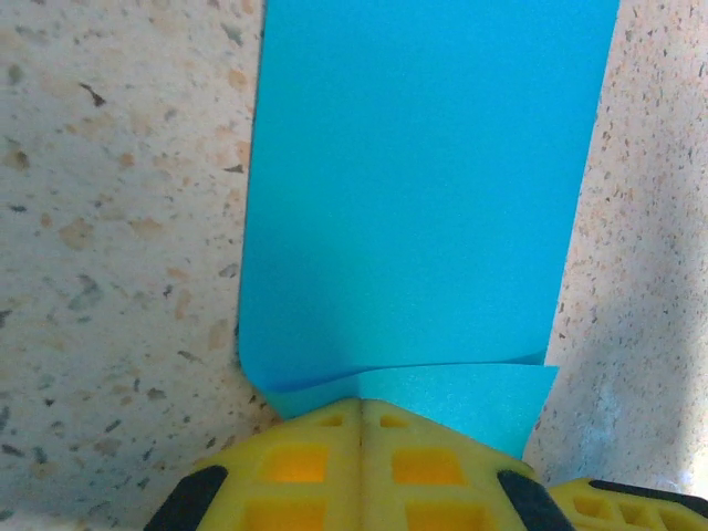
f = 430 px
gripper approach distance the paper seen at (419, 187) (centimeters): 2.4
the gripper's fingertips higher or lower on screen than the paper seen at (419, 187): lower
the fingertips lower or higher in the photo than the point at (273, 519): higher
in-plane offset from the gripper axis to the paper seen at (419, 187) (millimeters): right by 13, up by 45
